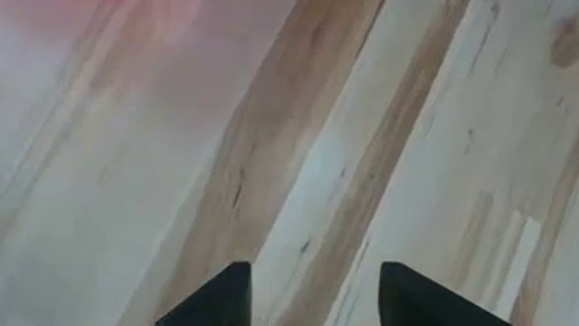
> I'd like to know the distance between the spot at pixel (435, 98) and the spot at pixel (418, 246).
1. 12.9 cm 2. 8.4 cm
2. 8.4 cm
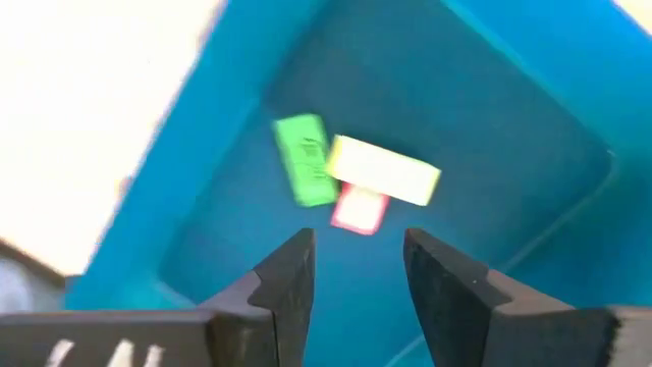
> I'd like to know the distance between the spot at pixel (102, 251) and the spot at pixel (586, 234).
1. 22.4 cm 2. 13.4 cm
1. 22.4 cm
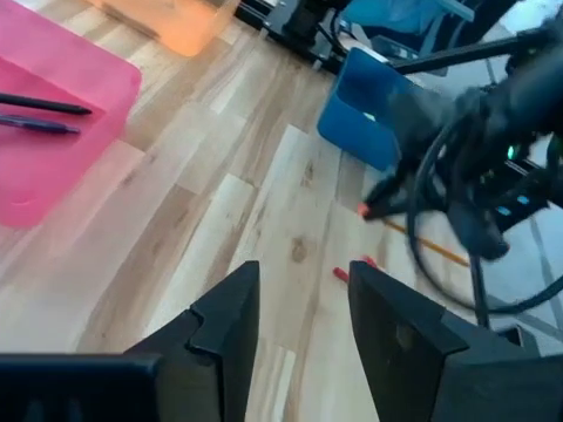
> I'd like to know the distance between the spot at pixel (218, 49) and the spot at pixel (434, 43).
1. 318.4 cm 2. 176.6 cm
2. 176.6 cm
